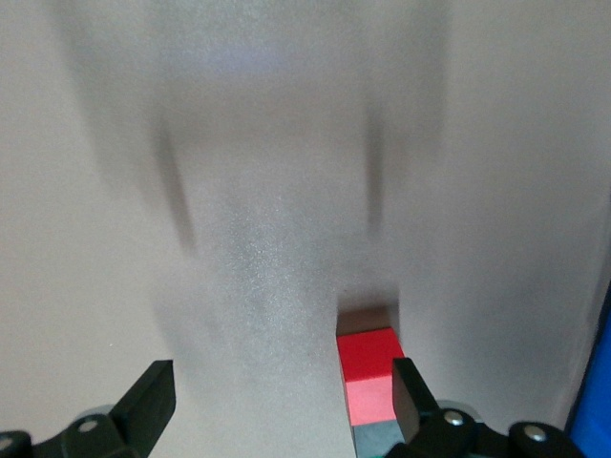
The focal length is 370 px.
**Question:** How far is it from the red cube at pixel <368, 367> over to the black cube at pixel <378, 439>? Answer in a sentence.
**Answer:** The 3D distance between the red cube at pixel <368, 367> and the black cube at pixel <378, 439> comes to 0.050 m.

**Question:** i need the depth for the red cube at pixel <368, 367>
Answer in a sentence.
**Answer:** From the viewpoint of this photo, the red cube at pixel <368, 367> is 0.197 m away.

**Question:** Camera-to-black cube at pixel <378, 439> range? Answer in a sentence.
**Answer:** The range from the camera to the black cube at pixel <378, 439> is 0.212 m.

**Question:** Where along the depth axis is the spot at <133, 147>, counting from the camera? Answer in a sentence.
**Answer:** The scene depth at the spot at <133, 147> is 0.165 m.

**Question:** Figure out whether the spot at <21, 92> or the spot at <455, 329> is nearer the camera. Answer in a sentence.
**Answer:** Of the spot at <455, 329> and the spot at <21, 92>, the one in front from the camera's view is the spot at <21, 92>.

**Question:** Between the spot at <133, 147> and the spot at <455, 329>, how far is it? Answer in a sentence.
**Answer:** Taking depth into account, the spot at <455, 329> and the spot at <133, 147> are 0.207 m apart.

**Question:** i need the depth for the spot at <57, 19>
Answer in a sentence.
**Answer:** The scene depth at the spot at <57, 19> is 0.142 m.

